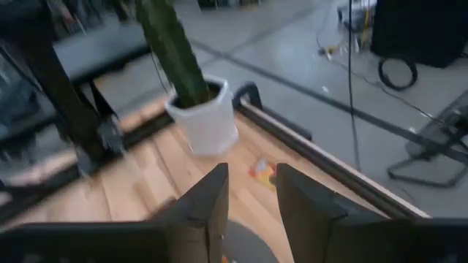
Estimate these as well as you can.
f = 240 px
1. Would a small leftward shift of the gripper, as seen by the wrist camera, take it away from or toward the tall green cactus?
toward
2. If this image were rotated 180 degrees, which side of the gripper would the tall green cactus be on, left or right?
right
